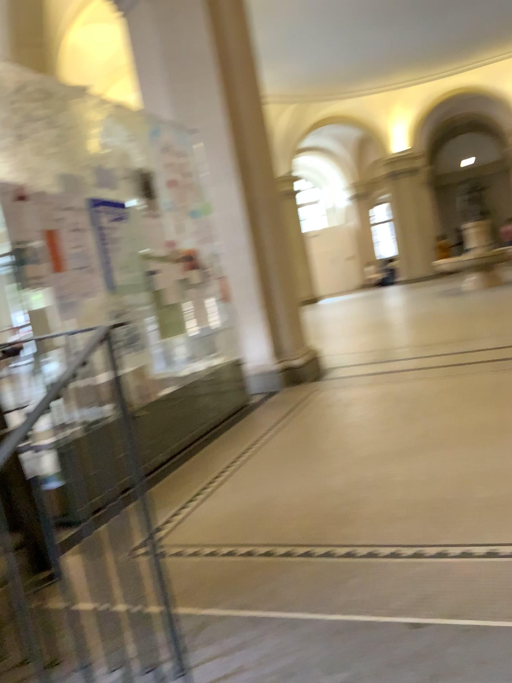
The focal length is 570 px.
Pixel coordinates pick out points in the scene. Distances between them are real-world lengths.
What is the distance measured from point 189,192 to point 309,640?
12.5 ft

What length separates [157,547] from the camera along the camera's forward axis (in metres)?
2.19

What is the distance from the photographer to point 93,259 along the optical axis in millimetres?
3375

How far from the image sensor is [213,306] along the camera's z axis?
4922 millimetres

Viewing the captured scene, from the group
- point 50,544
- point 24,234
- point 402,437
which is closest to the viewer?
point 50,544

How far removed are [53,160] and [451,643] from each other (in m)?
2.93

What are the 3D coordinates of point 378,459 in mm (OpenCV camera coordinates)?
(645, 633, 3027)

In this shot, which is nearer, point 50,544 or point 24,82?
point 50,544

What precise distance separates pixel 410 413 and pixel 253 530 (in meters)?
1.70

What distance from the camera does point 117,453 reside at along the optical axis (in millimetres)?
3270

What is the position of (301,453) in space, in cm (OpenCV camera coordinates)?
(26, 67, 337)

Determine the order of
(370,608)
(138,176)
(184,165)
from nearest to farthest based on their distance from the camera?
(370,608)
(138,176)
(184,165)

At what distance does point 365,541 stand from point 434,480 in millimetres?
616

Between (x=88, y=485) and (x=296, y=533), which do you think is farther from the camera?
(x=88, y=485)

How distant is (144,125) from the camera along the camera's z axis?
163 inches

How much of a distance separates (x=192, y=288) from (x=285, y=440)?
154cm

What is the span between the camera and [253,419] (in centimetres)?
446

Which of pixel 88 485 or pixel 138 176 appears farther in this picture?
pixel 138 176

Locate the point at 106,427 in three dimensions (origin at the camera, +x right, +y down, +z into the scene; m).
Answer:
(-0.85, 0.49, 3.23)

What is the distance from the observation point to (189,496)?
118 inches

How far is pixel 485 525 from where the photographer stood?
2100 millimetres

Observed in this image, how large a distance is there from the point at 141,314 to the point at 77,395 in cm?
72

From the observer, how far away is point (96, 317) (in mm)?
3217
